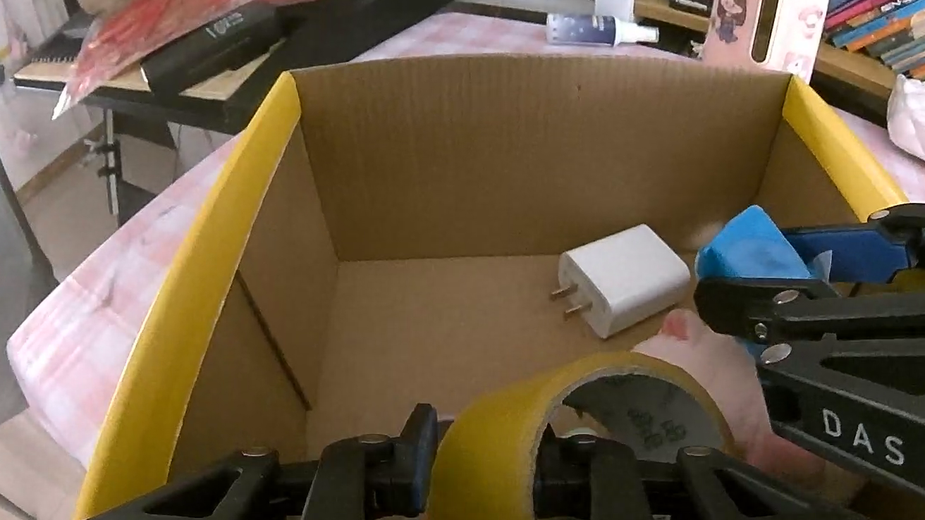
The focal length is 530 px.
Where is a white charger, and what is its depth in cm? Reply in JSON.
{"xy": [625, 275], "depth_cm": 23.5}
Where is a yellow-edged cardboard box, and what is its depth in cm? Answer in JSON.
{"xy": [194, 282], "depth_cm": 12.7}
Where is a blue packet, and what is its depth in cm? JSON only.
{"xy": [751, 246], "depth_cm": 14.9}
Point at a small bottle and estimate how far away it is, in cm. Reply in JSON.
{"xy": [589, 28], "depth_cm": 47.2}
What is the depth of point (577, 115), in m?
0.220
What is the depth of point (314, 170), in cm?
23.7
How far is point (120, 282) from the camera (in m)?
0.283
